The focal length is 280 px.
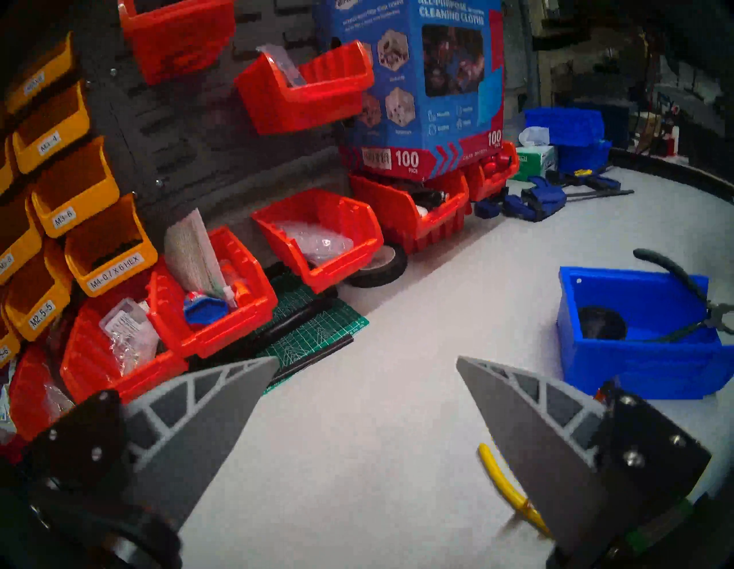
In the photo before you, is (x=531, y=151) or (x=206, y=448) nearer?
(x=206, y=448)

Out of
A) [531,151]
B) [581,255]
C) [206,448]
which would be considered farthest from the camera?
[531,151]

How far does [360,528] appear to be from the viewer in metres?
0.18

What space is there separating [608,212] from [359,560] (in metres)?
0.60

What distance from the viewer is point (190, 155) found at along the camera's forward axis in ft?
1.07

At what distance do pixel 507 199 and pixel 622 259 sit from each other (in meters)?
0.22

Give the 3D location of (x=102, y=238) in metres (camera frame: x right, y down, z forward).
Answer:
(-0.294, -0.052, 0.262)

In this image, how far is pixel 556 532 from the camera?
0.176 feet

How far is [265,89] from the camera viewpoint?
0.25m

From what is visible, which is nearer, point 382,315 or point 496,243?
point 382,315

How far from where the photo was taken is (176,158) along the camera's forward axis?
31.8 cm

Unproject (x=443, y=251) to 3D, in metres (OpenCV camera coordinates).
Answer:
(0.126, -0.055, 0.449)

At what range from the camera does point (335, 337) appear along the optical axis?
350 mm

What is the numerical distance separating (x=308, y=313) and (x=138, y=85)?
35.8 cm

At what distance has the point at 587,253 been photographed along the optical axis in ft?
1.19

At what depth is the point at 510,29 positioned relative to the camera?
0.55 meters

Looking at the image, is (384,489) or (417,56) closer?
(384,489)

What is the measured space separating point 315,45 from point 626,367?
0.52 metres

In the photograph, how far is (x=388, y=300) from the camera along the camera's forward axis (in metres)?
0.39

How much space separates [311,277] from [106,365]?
0.22m

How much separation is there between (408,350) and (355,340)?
67mm

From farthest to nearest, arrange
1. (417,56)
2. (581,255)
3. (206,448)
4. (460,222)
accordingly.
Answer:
1. (460,222)
2. (581,255)
3. (417,56)
4. (206,448)

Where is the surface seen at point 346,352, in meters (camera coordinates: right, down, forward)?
(-0.023, 0.080, 0.330)
